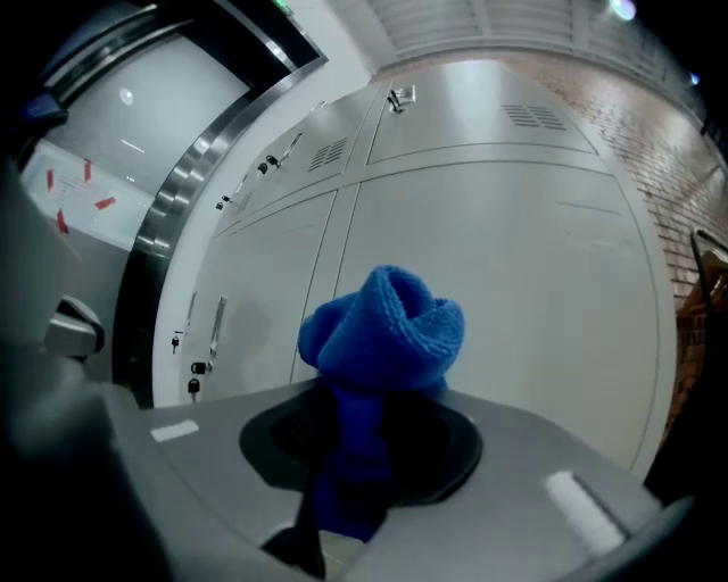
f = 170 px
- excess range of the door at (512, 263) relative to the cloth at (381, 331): 1.2 inches
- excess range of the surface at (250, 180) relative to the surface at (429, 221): 12.2 inches
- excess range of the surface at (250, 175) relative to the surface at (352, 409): 15.1 inches
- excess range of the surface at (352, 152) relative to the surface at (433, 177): 2.7 inches
